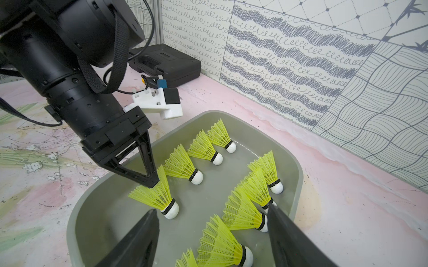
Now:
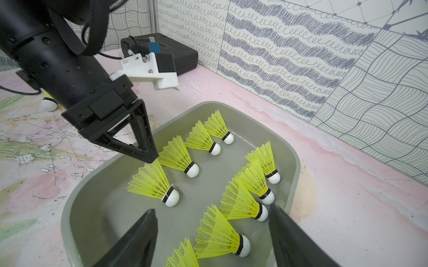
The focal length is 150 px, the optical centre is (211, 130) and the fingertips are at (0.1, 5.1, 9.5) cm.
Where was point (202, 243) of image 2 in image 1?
[205, 254]
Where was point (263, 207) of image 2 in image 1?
[265, 218]
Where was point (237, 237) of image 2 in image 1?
[240, 249]
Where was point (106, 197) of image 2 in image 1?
[110, 206]
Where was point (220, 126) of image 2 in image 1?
[223, 135]
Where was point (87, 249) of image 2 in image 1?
[90, 258]
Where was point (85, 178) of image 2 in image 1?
[90, 187]
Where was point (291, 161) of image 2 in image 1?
[293, 171]
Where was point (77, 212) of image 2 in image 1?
[82, 221]
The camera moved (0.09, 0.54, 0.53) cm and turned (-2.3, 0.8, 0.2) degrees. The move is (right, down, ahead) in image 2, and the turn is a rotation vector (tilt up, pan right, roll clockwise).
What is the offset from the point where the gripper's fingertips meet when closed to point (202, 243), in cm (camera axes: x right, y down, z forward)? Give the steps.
Match in image 1: (205, 254)
Lens distortion: small
Without the rotation = (205, 254) rotated by (2.3, -0.8, -0.2) degrees = (204, 244)
Shift in x = 204 − 202 = 2 px, too small to triangulate
Estimated depth ≈ 22.8 cm
Right of the camera ≈ -1.4 cm
Down from the camera ≈ 16.1 cm
Offset = (right, down, depth) − fingertips = (-1.4, 16.1, 22.8) − (0.1, 5.1, 9.5) = (-1.5, 11.0, 13.3) cm
Is that point where the fingertips would close? no
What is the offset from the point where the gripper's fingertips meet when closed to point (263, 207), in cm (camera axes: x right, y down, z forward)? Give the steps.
Match in image 1: (265, 218)
Lens distortion: small
Without the rotation = (265, 218) rotated by (2.3, -0.8, -0.2) degrees = (262, 210)
Shift in y = 210 − 207 = 3 px, too small to triangulate
Estimated depth ≈ 25.7 cm
Right of the camera ≈ 8.8 cm
Down from the camera ≈ 12.4 cm
Offset = (right, down, depth) − fingertips = (8.8, 12.4, 25.7) − (0.1, 5.1, 9.5) = (8.7, 7.3, 16.2) cm
Is that point where the fingertips would close? no
